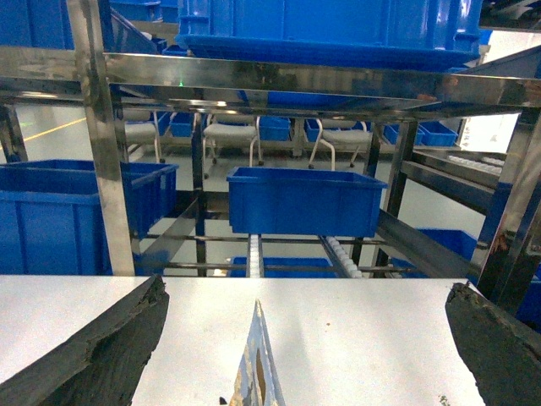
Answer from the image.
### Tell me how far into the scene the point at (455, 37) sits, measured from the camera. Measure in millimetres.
445 mm

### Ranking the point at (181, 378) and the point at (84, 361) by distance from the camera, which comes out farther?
the point at (181, 378)

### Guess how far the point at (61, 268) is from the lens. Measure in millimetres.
634 mm

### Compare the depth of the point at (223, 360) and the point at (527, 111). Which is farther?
the point at (527, 111)

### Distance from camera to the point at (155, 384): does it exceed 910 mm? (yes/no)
no

